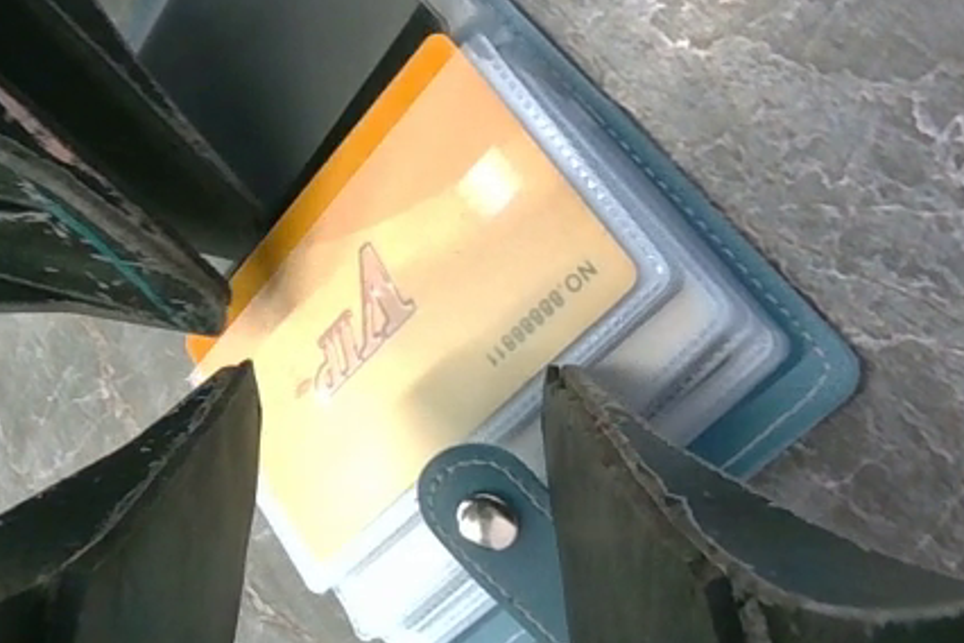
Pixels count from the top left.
How far in the gripper's pointing direction does the yellow-gold card at column 437, row 266 lie beyond the fingertips? [cm]
Roughly 2 centimetres
